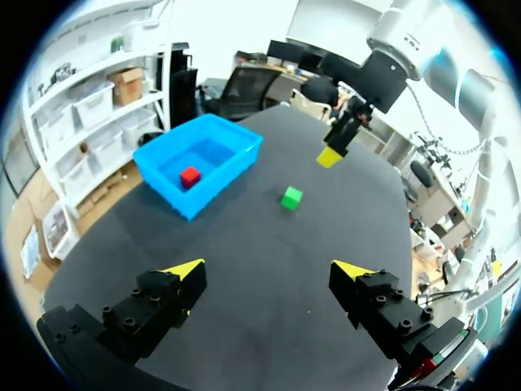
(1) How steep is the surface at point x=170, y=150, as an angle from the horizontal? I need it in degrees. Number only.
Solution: 85
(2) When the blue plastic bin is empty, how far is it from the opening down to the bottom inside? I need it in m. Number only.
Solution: 0.068
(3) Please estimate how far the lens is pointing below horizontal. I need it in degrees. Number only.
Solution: 47
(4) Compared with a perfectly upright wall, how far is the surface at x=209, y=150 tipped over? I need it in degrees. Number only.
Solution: 88
